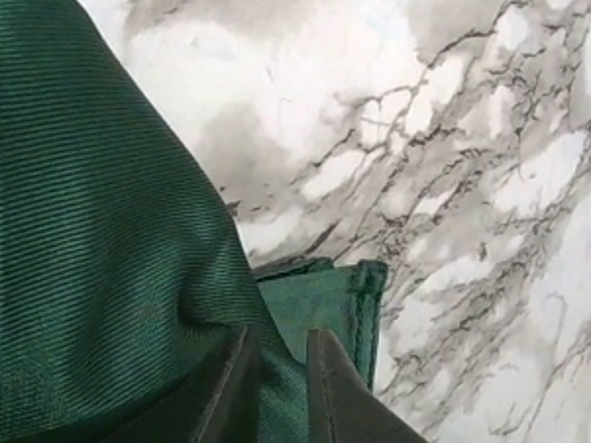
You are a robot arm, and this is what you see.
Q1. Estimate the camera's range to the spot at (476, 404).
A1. 27.4cm

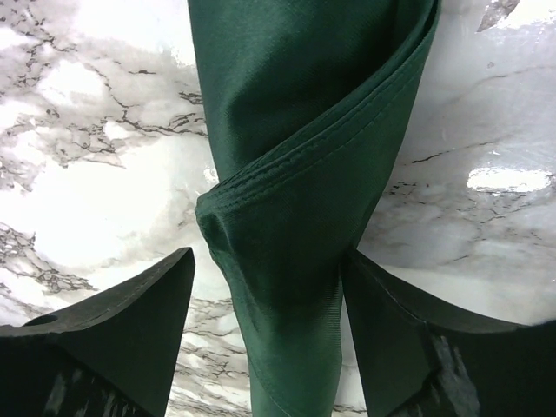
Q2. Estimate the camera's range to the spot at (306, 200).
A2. 10.3cm

